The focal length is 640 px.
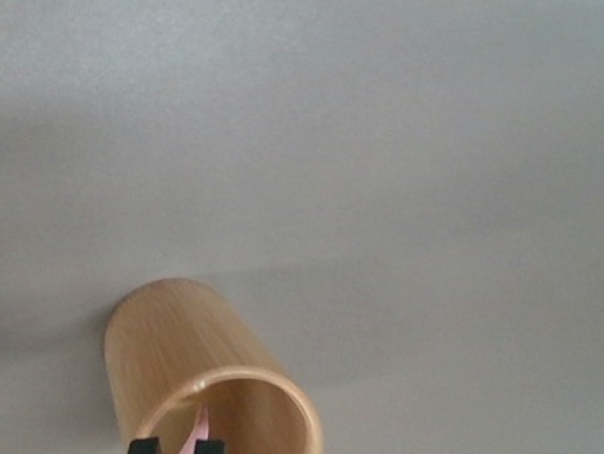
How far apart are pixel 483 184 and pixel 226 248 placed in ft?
0.56

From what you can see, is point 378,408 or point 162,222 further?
point 378,408

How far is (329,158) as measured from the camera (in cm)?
37.7

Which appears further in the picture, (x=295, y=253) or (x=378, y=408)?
(x=378, y=408)

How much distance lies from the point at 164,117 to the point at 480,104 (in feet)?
0.64

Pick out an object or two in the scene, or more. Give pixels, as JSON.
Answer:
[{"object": "orange-brown cup", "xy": [213, 404]}, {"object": "pink chopstick", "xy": [197, 435]}]

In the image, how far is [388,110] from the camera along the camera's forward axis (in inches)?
15.11

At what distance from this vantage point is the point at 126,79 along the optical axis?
1.065ft

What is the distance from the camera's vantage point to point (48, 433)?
35.2 cm

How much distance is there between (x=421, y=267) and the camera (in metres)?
0.42

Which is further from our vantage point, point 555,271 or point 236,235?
point 555,271

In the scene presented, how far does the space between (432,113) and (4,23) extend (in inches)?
9.69

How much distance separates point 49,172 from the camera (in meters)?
0.32

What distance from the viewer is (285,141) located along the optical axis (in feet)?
1.20

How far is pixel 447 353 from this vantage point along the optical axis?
1.445 feet

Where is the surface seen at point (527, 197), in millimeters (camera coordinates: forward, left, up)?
(434, -145, 19)

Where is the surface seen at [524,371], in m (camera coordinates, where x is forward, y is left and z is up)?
(0.468, -0.156, -0.102)

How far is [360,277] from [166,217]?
0.13 metres
